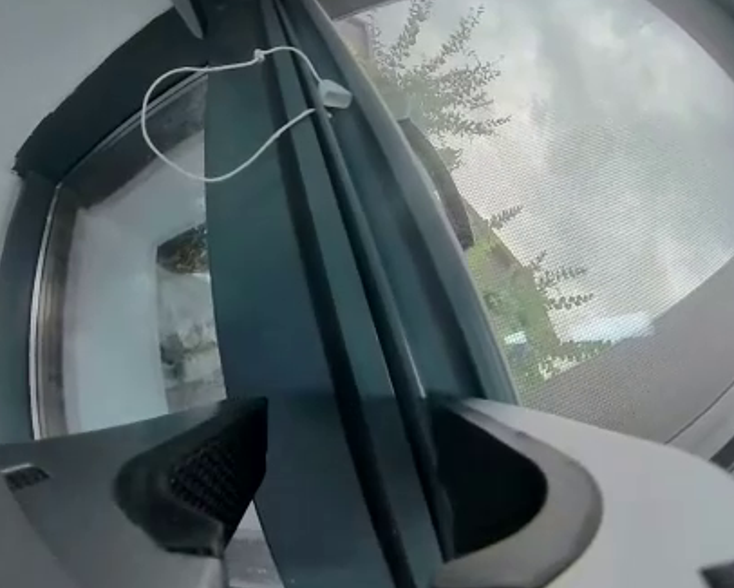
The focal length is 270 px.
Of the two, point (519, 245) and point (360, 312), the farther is point (519, 245).
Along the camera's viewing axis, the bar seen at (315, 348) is 129 mm out.
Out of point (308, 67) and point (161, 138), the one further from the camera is point (161, 138).
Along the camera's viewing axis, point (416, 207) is 124 mm out.
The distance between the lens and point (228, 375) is 136 mm.
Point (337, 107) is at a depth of 143 mm.
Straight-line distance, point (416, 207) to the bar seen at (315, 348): 83 mm.
